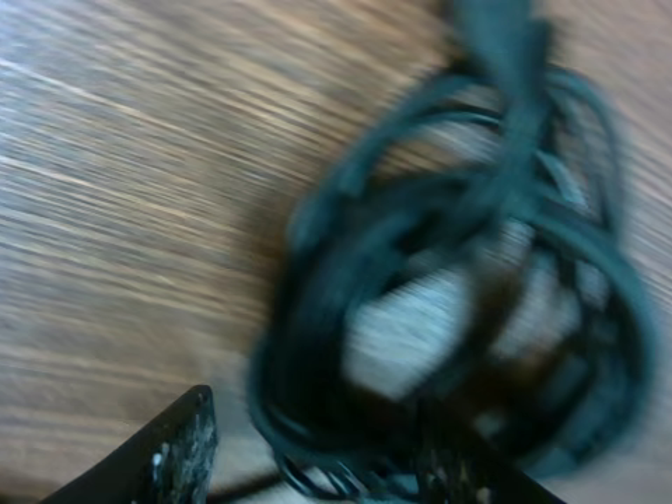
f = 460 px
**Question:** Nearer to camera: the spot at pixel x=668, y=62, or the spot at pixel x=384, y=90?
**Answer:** the spot at pixel x=384, y=90

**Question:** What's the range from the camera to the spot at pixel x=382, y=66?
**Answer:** 96 mm

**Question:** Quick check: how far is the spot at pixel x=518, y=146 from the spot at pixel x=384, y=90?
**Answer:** 34 mm

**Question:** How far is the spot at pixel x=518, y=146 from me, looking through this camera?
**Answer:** 104 mm

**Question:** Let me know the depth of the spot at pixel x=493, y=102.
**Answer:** 105 mm

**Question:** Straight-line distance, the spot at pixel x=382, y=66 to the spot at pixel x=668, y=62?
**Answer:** 86 mm

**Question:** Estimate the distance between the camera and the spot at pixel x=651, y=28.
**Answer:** 120 mm

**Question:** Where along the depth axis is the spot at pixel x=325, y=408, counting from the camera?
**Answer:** 107 mm

